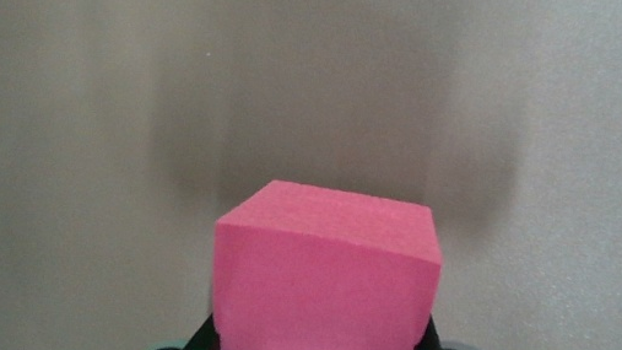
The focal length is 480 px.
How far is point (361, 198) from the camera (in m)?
0.176
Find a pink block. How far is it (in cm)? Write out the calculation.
Position in the image: (328, 273)
Edges: (214, 308), (427, 320)
Apparent size = sqrt((427 - 214)^2 + (320 - 308)^2) = 213 px
Physical size: about 5.5 cm
Depth = focal length * physical size / apparent size = 480 * 5.5 / 213 = 12.4 cm
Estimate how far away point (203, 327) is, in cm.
13.4
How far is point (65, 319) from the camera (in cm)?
22.8
